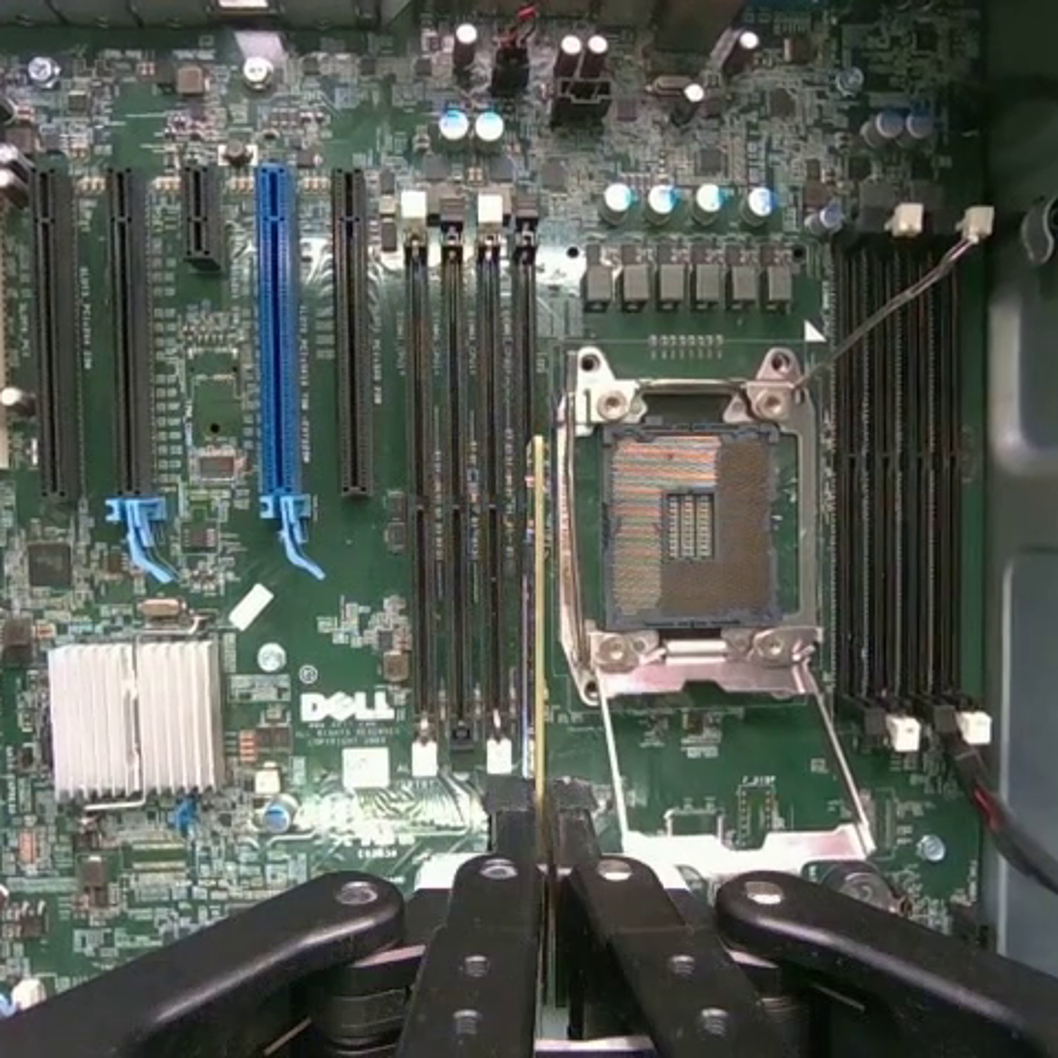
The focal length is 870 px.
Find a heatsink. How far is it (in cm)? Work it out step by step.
Position in the image: (135, 706)
Edges: (51, 725), (218, 717)
Size in the image = √((218 − 51)² + (725 − 717)²) = 167 px
True size ≈ 4.6 cm
Distance from the camera = focal length × true size / size in the image = 870 × 4.6 / 167 = 24.0 cm
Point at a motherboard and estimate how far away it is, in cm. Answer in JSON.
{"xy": [380, 461], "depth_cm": 24.8}
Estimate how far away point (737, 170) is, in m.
0.251
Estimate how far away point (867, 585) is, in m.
0.256
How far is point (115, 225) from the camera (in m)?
0.234
